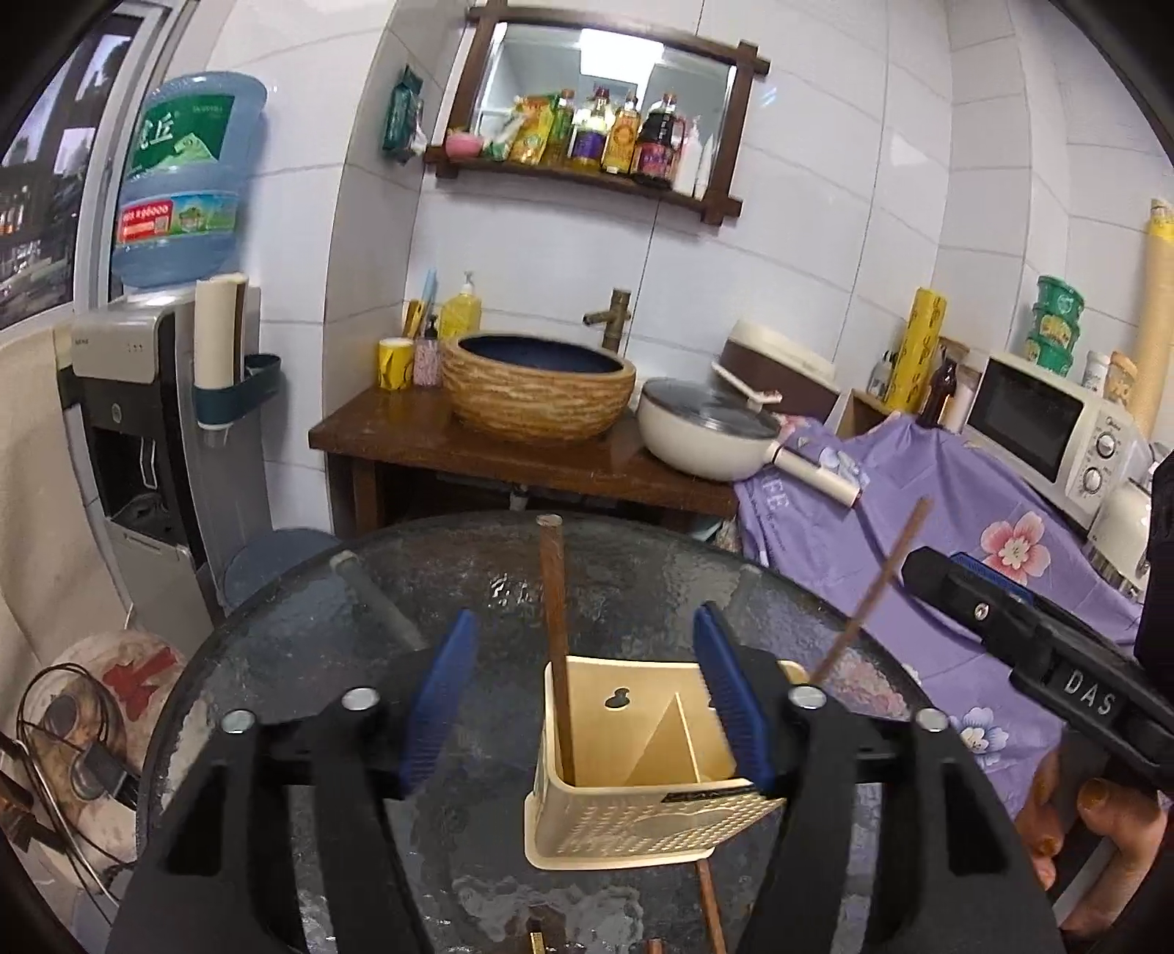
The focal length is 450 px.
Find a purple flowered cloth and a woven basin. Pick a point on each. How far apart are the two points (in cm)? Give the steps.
Purple flowered cloth: at (841, 564), depth ~ 71.3 cm
Woven basin: at (523, 389), depth ~ 71.3 cm
Difference in the image plane ~ 63.6 cm
Depth difference = 71.3 - 71.3 = 0.0 cm
Straight-line distance = sqrt(difference in the image plane**2 + depth difference**2) = sqrt(63.6**2 + 0.0**2) = 63.6 cm
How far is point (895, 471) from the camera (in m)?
0.863
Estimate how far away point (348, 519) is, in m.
0.919
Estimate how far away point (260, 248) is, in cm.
58.2
